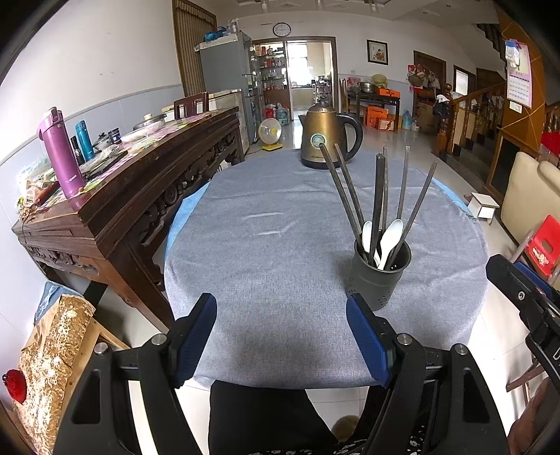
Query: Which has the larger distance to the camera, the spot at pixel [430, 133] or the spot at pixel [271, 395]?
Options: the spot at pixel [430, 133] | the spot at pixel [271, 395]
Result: the spot at pixel [430, 133]
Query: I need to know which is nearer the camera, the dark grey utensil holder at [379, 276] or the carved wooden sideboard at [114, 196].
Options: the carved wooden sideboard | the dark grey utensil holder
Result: the dark grey utensil holder
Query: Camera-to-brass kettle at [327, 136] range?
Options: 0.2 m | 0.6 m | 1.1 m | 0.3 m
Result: 0.6 m
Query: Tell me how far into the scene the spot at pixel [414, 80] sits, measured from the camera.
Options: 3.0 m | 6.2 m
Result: 3.0 m
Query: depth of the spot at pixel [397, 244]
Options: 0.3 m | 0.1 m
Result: 0.3 m
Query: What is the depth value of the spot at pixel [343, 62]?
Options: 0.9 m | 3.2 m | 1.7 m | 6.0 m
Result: 3.2 m
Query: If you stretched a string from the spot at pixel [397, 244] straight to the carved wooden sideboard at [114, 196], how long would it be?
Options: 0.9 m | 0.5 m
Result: 0.5 m
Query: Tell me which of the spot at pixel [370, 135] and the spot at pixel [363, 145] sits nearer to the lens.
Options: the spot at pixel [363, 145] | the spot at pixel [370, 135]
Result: the spot at pixel [363, 145]
